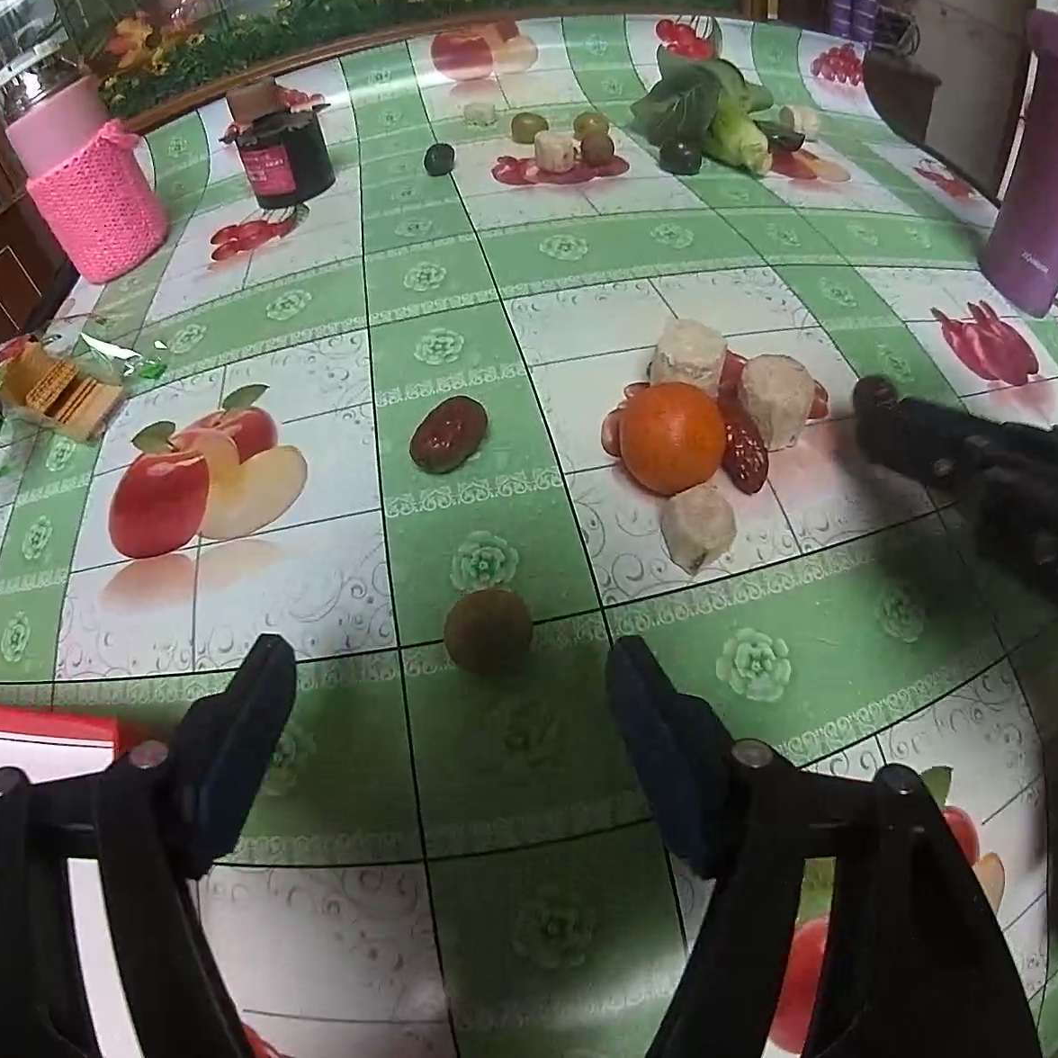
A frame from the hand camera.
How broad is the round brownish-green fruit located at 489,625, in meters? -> 0.023m
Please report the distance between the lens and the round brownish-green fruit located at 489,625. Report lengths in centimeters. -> 13.9cm
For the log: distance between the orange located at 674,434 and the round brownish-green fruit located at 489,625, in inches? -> 2.9in
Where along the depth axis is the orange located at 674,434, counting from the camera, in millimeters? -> 145mm
